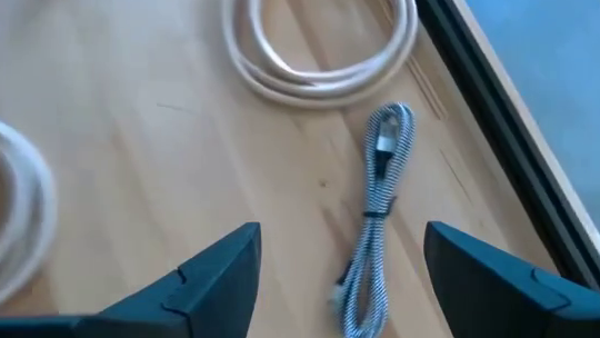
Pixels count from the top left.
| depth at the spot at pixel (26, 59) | 27 centimetres. |
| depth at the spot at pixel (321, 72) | 28 centimetres. |
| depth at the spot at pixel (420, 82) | 28 centimetres. |
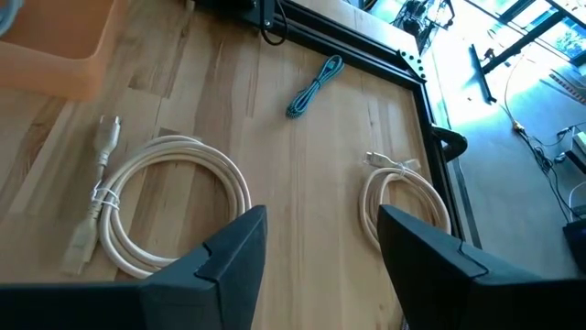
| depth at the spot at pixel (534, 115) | 292 centimetres. |
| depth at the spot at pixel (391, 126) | 50 centimetres. |
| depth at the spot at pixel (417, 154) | 50 centimetres. |
